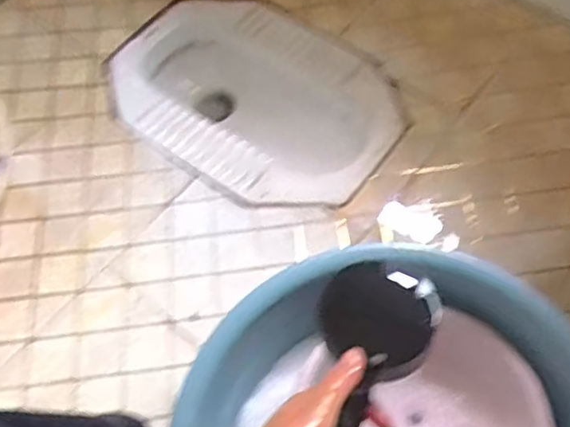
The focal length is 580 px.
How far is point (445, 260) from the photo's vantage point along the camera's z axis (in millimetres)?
650

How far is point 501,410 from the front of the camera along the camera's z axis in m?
0.734

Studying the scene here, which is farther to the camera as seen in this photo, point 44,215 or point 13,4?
point 13,4

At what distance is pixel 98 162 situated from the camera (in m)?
1.083

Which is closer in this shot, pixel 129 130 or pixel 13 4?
pixel 129 130

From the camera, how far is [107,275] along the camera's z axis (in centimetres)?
95.7

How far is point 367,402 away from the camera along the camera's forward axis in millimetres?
416

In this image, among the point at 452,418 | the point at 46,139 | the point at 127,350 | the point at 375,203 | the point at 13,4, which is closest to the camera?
the point at 452,418

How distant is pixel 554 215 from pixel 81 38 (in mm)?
966

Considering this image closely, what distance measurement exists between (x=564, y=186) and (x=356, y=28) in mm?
521

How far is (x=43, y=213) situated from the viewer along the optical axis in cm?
102.0

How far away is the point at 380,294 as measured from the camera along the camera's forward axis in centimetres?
66.3

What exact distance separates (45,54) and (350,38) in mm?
609

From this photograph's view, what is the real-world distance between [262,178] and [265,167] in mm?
22

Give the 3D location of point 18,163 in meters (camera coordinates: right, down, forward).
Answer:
(-0.425, -0.079, 0.971)

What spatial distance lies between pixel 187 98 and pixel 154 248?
0.407 m

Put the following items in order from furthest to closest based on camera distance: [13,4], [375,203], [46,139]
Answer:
[13,4] > [46,139] > [375,203]

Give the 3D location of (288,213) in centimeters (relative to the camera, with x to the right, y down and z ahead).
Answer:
(0.6, 0.0, 98.9)

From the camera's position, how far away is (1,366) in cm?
89.5

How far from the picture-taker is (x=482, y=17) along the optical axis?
1194 mm

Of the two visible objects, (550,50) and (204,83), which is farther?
(204,83)

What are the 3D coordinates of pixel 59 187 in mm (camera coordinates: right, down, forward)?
(-385, -43, 1032)

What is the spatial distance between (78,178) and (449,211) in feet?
2.135
